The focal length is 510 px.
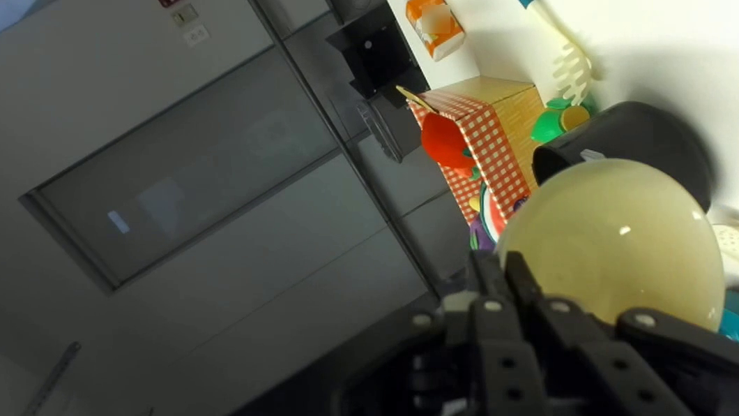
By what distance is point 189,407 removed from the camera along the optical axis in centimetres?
329.0

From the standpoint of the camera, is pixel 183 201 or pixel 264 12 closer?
pixel 264 12

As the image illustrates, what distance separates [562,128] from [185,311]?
116.96 inches

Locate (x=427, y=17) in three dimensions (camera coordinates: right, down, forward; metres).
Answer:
(0.072, -0.234, 0.631)

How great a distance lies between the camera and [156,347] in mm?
3105

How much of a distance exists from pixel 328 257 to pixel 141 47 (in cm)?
146.4

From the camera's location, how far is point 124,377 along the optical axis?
3.137 meters

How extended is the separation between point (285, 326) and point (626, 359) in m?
3.232

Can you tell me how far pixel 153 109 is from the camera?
103.95 inches

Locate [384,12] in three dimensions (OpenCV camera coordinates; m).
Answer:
(0.067, -0.850, 2.239)

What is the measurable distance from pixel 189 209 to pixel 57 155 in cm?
66.4

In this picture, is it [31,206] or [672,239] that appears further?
[31,206]

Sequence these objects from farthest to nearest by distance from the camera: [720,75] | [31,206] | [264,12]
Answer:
1. [31,206]
2. [264,12]
3. [720,75]

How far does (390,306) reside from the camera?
3.276 m

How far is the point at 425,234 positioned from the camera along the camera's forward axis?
122.76 inches

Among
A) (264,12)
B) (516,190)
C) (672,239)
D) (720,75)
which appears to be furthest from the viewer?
(264,12)

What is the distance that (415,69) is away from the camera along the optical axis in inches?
93.34

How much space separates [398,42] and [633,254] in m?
2.240

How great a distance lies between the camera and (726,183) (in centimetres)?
34.3

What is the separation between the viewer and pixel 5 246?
9.032 feet

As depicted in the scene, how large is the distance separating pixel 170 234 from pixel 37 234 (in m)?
0.634

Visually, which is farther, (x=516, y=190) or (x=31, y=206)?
(x=31, y=206)

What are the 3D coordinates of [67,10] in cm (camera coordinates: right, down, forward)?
(-137.0, -89.9, 243.2)
